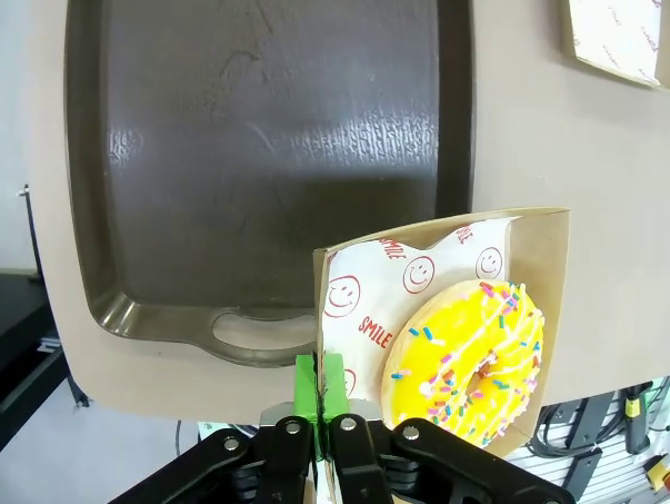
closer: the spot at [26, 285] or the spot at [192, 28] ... the spot at [192, 28]
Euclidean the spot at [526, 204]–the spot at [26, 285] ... 1339 millimetres
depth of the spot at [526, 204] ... 291 millimetres
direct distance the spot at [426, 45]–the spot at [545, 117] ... 109 millimetres
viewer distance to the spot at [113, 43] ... 241 millimetres
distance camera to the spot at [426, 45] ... 251 millimetres
